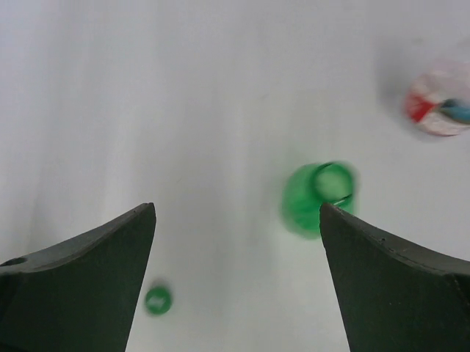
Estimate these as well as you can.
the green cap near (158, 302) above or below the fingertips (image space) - below
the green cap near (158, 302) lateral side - left
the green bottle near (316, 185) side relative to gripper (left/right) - right
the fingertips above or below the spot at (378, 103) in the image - below
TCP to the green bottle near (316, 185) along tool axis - 0.035 metres
